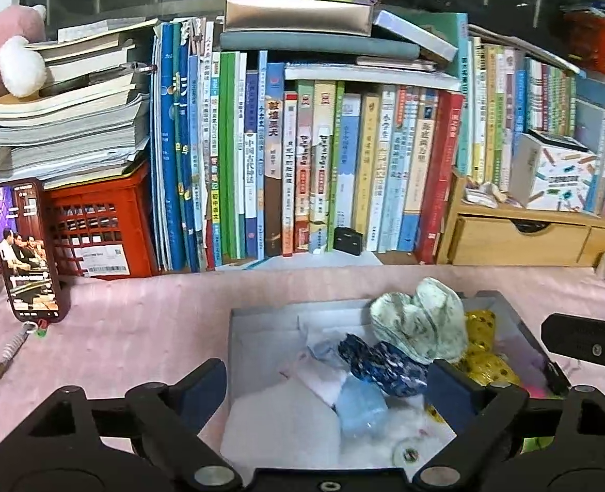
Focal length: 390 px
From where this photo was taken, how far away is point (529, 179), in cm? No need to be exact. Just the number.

45

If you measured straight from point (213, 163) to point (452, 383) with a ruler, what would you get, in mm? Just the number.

360

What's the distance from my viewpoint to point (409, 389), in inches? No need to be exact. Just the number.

11

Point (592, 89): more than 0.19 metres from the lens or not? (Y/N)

Y

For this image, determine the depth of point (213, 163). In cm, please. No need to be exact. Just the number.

41

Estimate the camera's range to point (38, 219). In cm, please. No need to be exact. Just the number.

33

